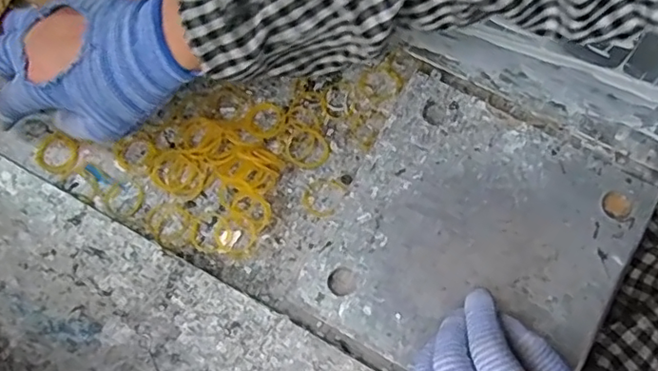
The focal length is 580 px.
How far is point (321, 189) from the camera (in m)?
0.419
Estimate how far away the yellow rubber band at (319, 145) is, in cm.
43.1
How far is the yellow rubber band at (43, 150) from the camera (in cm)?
43.5
